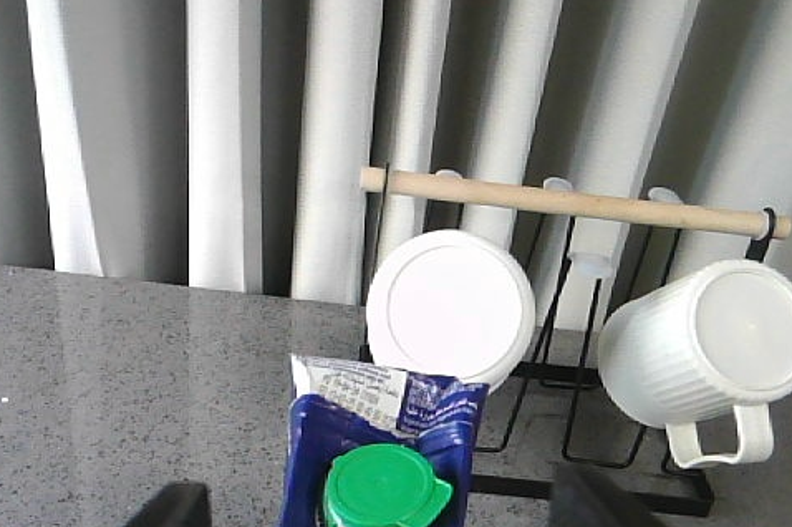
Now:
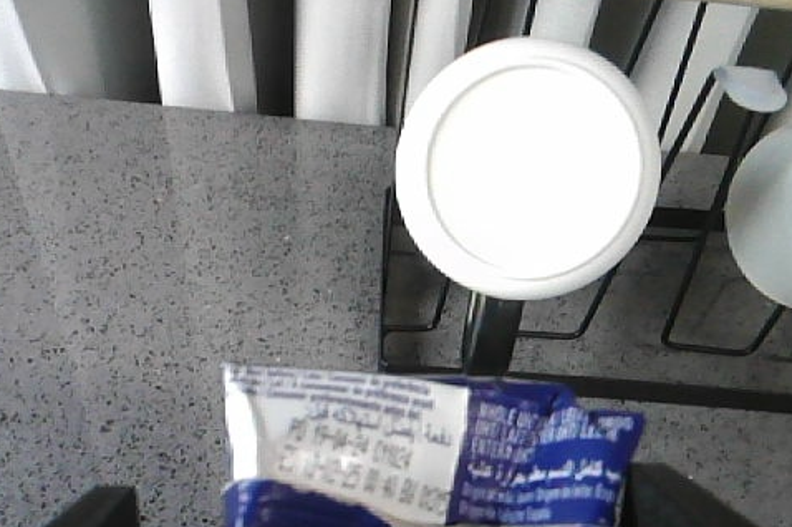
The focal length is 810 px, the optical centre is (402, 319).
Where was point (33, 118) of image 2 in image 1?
[93, 293]
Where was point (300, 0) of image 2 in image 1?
[301, 214]
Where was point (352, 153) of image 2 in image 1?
[334, 323]
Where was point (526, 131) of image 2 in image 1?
[451, 287]
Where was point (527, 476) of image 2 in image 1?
[434, 414]
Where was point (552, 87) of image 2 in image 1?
[467, 261]
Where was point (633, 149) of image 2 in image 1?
[516, 299]
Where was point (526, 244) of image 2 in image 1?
[452, 357]
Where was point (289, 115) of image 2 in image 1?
[286, 296]
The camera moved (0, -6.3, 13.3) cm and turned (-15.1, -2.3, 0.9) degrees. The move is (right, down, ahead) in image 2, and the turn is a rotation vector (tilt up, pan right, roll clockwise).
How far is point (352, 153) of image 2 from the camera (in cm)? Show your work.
Same point in image 1: (334, 323)
Lens distortion: small
With the camera's turn undone = (334, 323) rotated by (15.1, 2.3, -0.9) degrees = (363, 106)
Parallax in y = 106 − 153 = -47 px
Pixels from centre = 106 − 319 = -213 px
Depth = (focal length × move down − pixels from centre × move ahead) / parallax = (810 × (-6.3) − (-213) × 13.3) / (-47) = (-5103 − (-2832.9)) / (-47) = -2270.1 / (-47) = 48.3 cm
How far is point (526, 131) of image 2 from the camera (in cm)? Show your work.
Same point in image 1: (451, 287)
Lens distortion: small
With the camera's turn undone = (451, 287) rotated by (15.1, 2.3, -0.9) degrees = (485, 64)
Parallax in y = 64 − 131 = -67 px
Pixels from centre = 64 − 319 = -255 px
Depth = (focal length × move down − pixels from centre × move ahead) / parallax = (810 × (-6.3) − (-255) × 13.3) / (-67) = (-5103 − (-3391.5)) / (-67) = -1711.5 / (-67) = 25.5 cm
